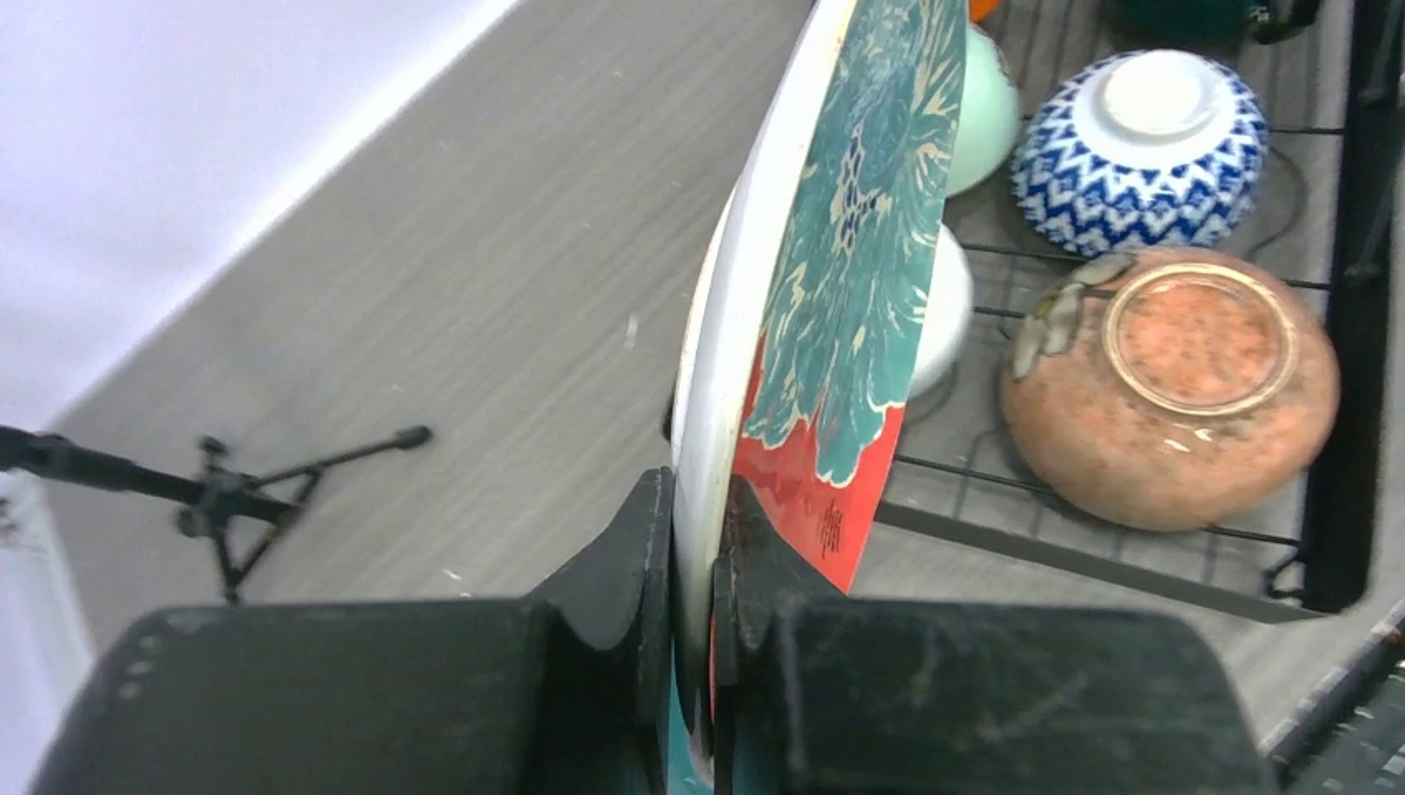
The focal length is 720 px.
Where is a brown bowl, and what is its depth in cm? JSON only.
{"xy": [1168, 376], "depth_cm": 27.8}
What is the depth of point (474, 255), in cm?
52.5
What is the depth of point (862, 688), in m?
0.032
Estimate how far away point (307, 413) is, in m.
0.516
